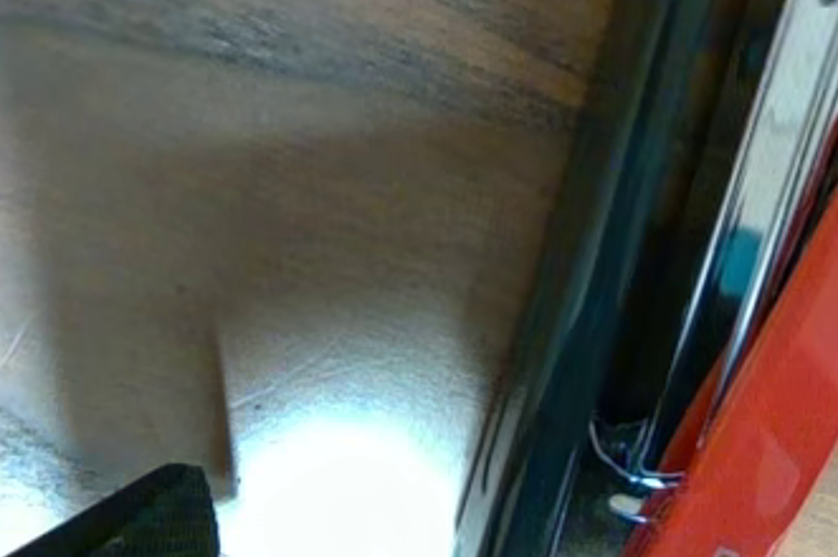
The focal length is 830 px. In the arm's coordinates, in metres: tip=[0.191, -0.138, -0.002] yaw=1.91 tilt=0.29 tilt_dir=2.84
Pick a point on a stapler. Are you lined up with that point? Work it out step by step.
Stapler: at (722, 292)
Spot straight below the gripper: (529, 512)
Gap right in the picture ~ 0.019 m
Gap up in the picture ~ 0.028 m
Picture right, in the arm's axes = (cos(yaw), sin(yaw)) = (cos(1.91), sin(1.91)) = (-0.333, 0.943)
Picture up, in the arm's axes = (-sin(yaw), cos(yaw)) = (-0.943, -0.333)
Move = gap right * picture right + gap up * picture up = 0.019 * (-0.333, 0.943) + 0.028 * (-0.943, -0.333) = (-0.033, 0.009) m
Target = tip + move = (0.191, -0.138) + (-0.033, 0.009) = (0.158, -0.129) m
Distance to move = sqrt((-0.033)**2 + 0.009**2) = 0.034 m
Lined up (within 0.02 m)? 0.034 >= 0.02, so no
